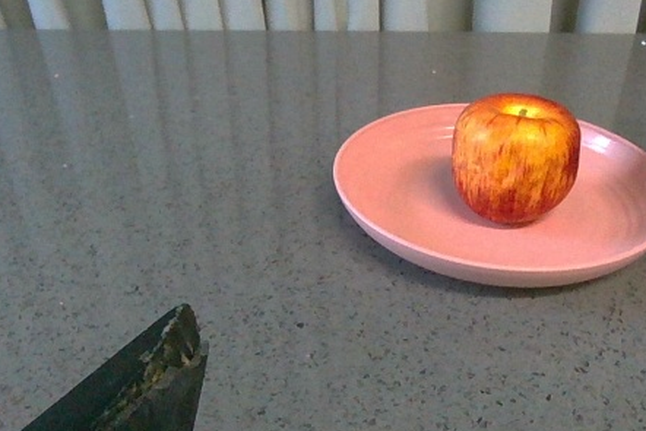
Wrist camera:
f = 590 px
> Suppose the apple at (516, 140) gets nudged to the left in the picture; would it end up more centred?
yes
> Which side should I shove the apple from, right or left, so it slides out of the frame across the more distant side edge?
right
